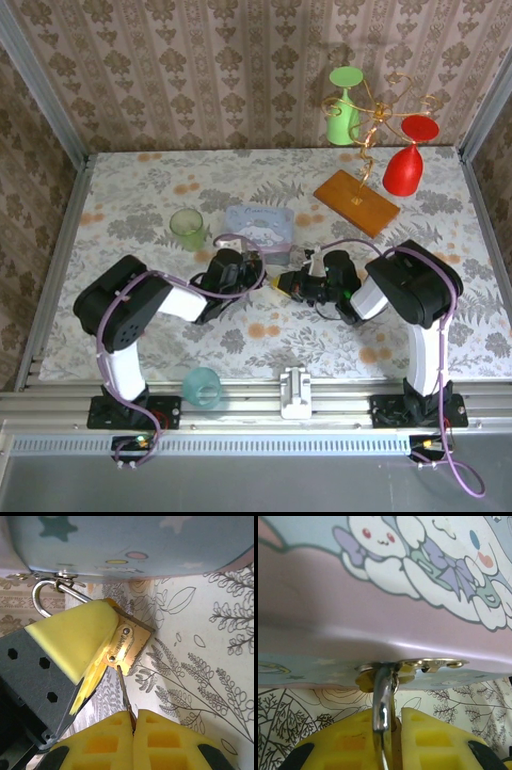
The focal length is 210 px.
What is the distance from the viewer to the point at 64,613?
97 mm

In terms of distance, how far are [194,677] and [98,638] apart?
0.047 meters

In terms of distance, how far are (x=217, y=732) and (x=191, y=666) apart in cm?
2.5

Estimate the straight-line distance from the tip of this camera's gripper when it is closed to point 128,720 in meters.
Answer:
0.015

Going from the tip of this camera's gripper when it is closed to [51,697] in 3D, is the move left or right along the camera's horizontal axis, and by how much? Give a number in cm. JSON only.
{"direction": "left", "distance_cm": 3.9}

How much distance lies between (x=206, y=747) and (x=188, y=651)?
1.43 inches

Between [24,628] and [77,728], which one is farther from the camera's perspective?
[77,728]

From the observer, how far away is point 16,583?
0.609 m

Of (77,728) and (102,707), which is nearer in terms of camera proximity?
(102,707)

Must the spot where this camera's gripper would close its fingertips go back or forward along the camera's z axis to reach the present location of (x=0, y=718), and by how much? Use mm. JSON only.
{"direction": "forward", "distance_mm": 18}

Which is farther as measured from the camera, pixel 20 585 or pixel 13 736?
pixel 20 585

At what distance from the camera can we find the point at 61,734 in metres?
0.112

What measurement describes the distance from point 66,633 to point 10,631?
61.8 cm

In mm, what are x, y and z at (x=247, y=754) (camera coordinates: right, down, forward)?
(36, 33, 60)

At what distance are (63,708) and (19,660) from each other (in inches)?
1.22

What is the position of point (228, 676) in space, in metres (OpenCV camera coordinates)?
(0.033, 0.011, 0.066)

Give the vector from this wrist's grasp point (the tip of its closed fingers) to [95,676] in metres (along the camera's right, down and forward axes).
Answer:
(-0.021, -0.017, 0.025)

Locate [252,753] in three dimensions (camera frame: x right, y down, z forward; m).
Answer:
(0.036, 0.032, 0.059)

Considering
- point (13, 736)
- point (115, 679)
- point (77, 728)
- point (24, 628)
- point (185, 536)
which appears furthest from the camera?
point (77, 728)

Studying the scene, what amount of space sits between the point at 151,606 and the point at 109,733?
6.9 centimetres

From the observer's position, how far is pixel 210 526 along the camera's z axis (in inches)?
1.80

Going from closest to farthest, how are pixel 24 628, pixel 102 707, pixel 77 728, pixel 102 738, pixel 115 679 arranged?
1. pixel 102 738
2. pixel 24 628
3. pixel 115 679
4. pixel 102 707
5. pixel 77 728

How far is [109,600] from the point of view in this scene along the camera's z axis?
4.38 inches

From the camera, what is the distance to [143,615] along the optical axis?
123 mm

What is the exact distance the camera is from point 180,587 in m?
0.087

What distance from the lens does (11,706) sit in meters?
0.116

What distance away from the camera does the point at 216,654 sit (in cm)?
7.0
